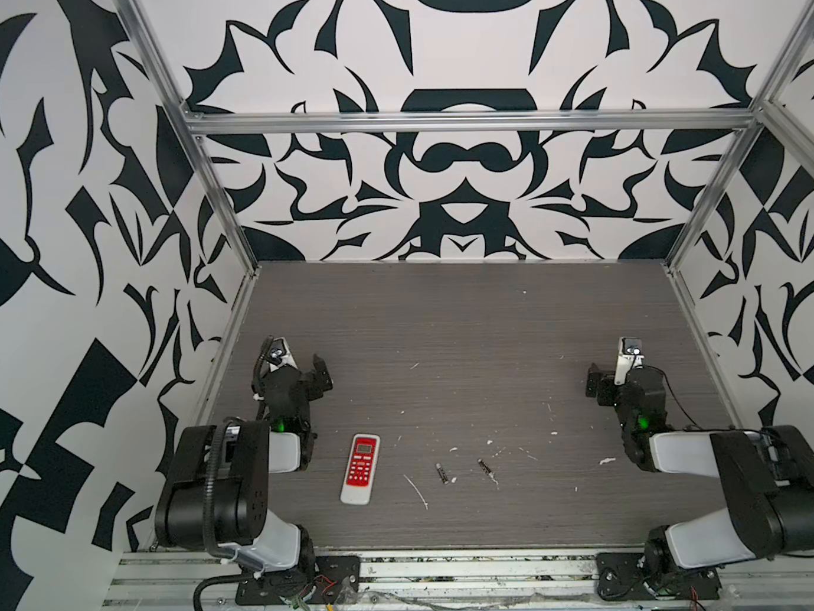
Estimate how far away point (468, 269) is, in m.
1.240
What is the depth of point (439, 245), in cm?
122.9
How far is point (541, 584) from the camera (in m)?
0.756
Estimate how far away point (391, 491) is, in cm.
85.5
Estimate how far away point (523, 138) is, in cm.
99.2
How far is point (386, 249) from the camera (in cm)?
124.8
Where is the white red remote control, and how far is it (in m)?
(361, 464), 0.865 m
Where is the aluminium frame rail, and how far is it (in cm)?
(365, 117), 95.3 cm
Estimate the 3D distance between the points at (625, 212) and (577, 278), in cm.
20.9
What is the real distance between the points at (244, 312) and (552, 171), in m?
0.861
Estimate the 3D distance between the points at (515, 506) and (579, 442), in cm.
18.2
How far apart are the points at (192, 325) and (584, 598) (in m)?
0.950
